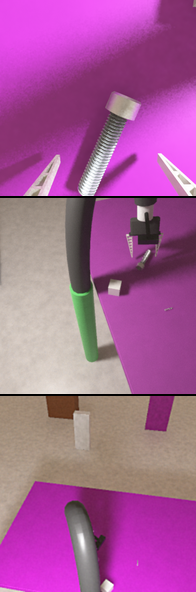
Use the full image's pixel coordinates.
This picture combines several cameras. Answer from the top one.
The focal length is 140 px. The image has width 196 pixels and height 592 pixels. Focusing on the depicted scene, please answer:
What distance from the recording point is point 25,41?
6.47 inches

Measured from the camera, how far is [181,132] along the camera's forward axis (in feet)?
0.486

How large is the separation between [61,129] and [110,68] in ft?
0.292

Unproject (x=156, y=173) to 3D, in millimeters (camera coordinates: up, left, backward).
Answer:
(-83, -64, -153)

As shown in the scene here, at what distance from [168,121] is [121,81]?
6.5cm

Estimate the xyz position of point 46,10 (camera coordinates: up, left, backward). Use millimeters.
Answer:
(100, 59, -160)

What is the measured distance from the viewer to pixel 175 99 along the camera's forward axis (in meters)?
0.148

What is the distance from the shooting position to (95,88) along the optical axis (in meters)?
0.157

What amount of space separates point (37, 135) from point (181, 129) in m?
0.162

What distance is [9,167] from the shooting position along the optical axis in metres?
0.173

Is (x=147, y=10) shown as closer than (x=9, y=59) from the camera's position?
Yes

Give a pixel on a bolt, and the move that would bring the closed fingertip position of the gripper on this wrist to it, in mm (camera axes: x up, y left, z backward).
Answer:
[107, 140], offset (16, 1, -1)

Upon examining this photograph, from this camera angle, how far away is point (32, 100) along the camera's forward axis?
0.166 m

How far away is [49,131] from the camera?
165 millimetres

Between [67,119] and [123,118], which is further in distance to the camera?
[67,119]

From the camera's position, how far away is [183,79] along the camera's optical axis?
14.6cm

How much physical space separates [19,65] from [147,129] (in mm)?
164
